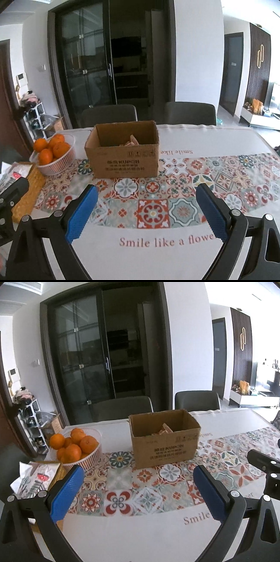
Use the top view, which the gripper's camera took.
In this image, the depth of the crumpled tan wrapper at (131, 141) is roughly 52 centimeters.
Between pixel (241, 55) and the patterned tile-print tablecloth at (155, 207), the one lying at greater depth is pixel (241, 55).
The depth of pixel (203, 116) minus the depth of the open brown cardboard box at (123, 150) comes out to 40 centimeters.
